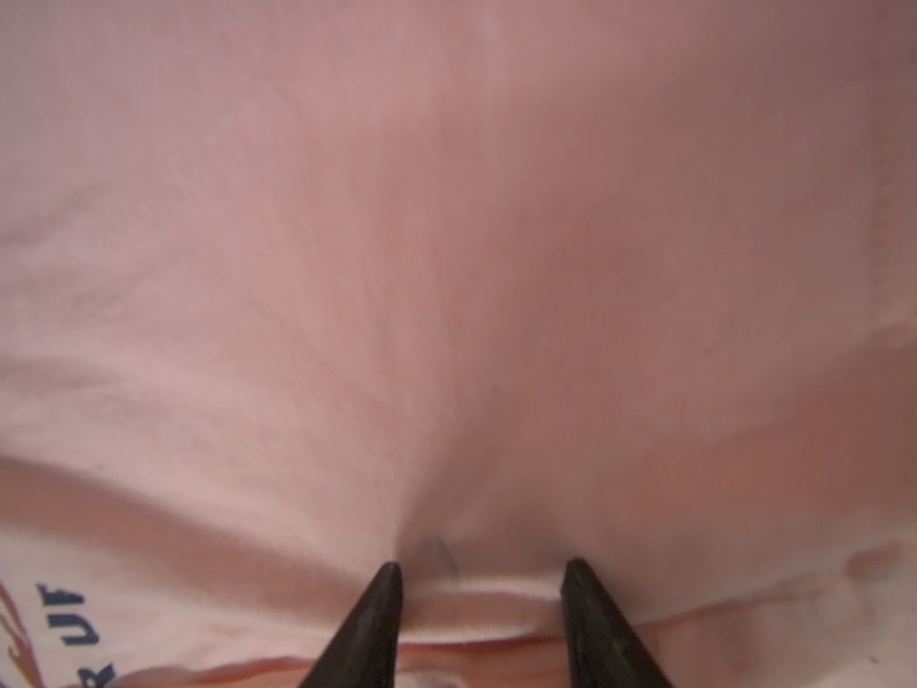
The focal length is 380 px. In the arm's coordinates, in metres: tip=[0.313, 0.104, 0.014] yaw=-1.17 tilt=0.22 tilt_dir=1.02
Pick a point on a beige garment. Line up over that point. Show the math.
Beige garment: at (483, 290)
Going straight down, the gripper lands at: (479, 572)
Error right in the image ≈ 0.000 m
Error up in the image ≈ 0.065 m
Image right, in the arm's axes = (cos(yaw), sin(yaw)) = (cos(-1.17), sin(-1.17)) = (0.390, -0.921)
Image up, in the arm's axes = (-sin(yaw), cos(yaw)) = (0.921, 0.390)
Move = error right × image right + error up × image up = 0.000 × (0.390, -0.921) + 0.065 × (0.921, 0.390) = (0.060, 0.025) m
New position = tip + move = (0.313, 0.104) + (0.060, 0.025) = (0.373, 0.129) m
Distance to move = √(0.060² + 0.025²) = 0.065 m
Lined up before moving (within 0.02 m)? 0.065 ≥ 0.02, so no
